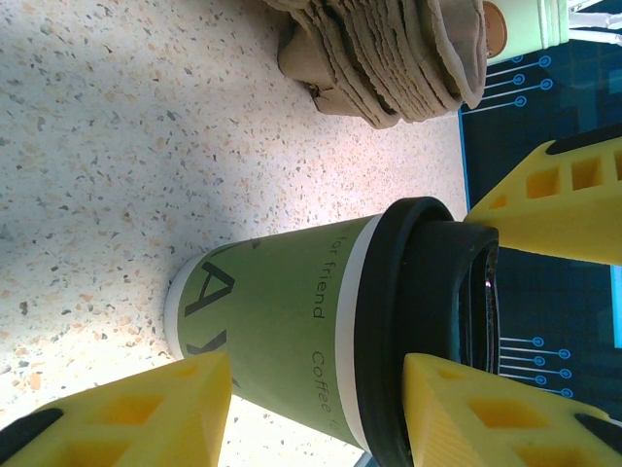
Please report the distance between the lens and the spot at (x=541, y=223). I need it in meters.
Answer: 0.124
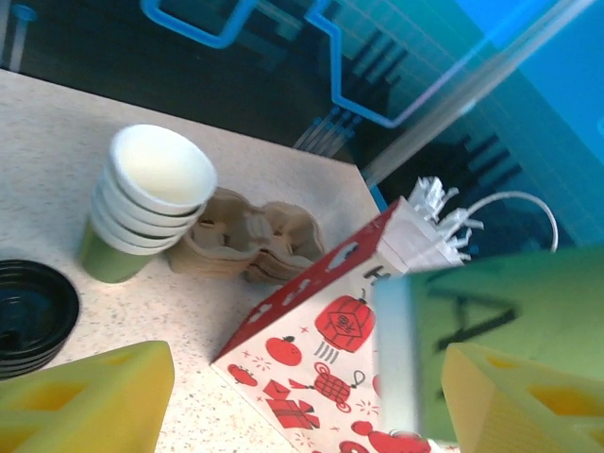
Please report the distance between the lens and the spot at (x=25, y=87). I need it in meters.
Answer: 0.474
